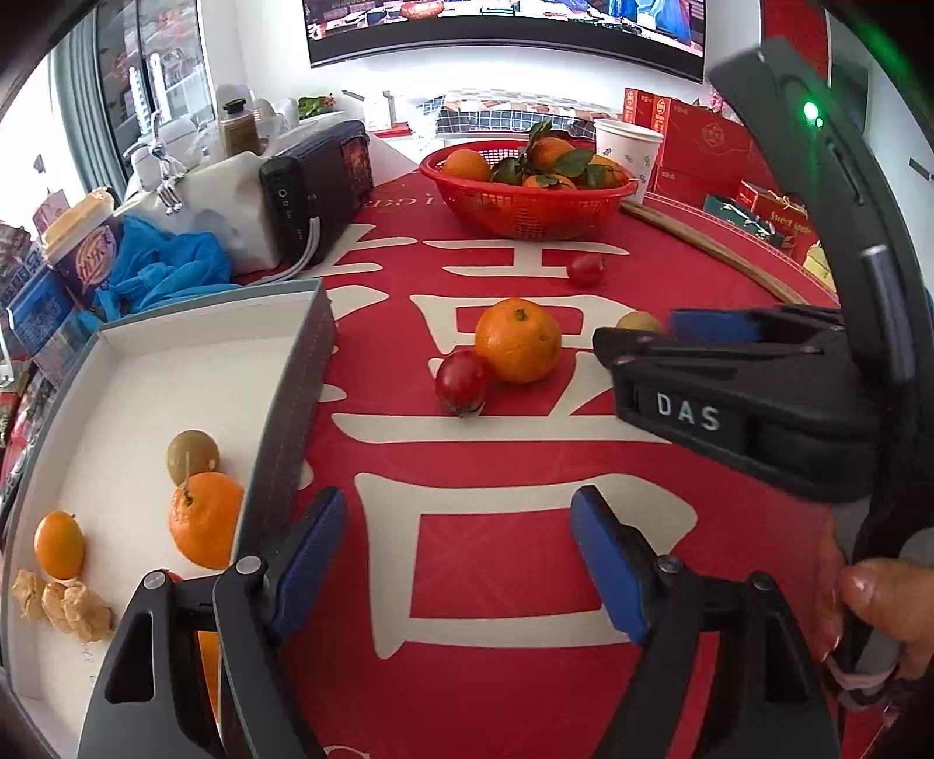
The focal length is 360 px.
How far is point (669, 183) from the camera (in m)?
0.977
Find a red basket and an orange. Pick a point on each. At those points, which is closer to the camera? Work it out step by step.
Red basket: pixel (504, 209), depth ≈ 20.8 cm
Orange: pixel (517, 333), depth ≈ 13.8 cm
Compare the depths: 13.8 < 20.8
Closer: orange
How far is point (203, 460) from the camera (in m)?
0.114
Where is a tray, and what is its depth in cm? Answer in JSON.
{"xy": [232, 365], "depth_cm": 17.2}
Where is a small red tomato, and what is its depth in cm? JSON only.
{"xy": [588, 267], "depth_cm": 19.1}
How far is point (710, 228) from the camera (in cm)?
28.0
